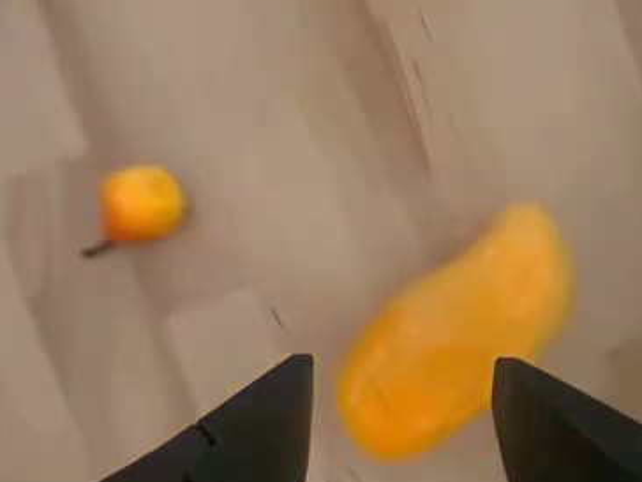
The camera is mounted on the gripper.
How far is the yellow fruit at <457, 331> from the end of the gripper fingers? roughly 0.11 metres
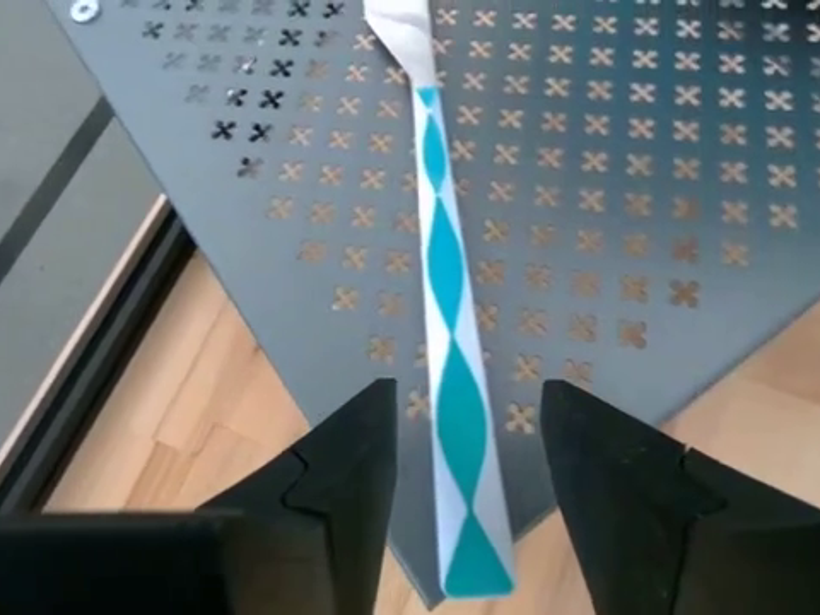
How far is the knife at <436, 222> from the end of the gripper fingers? roughly 0.05 metres
